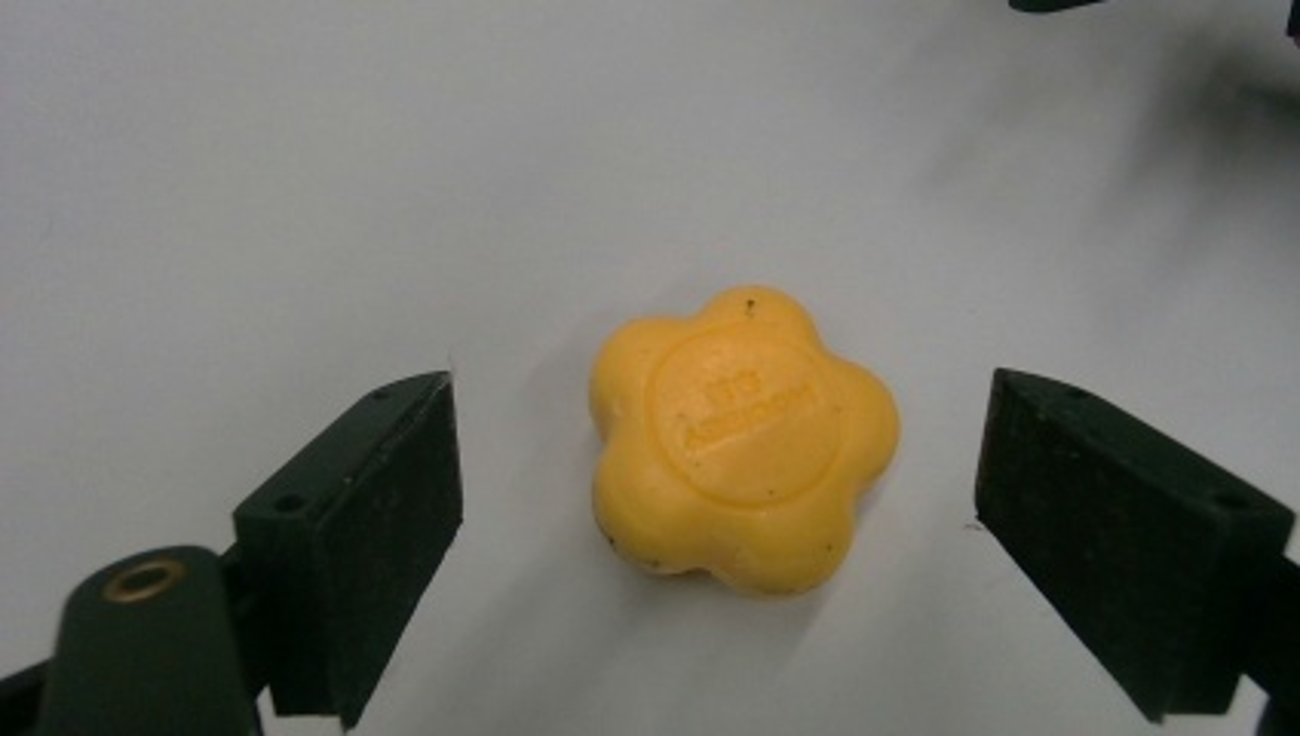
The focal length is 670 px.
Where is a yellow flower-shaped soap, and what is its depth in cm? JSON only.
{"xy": [743, 440], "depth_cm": 12.5}
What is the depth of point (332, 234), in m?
0.185
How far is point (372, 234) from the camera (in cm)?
18.5
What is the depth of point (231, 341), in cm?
16.9
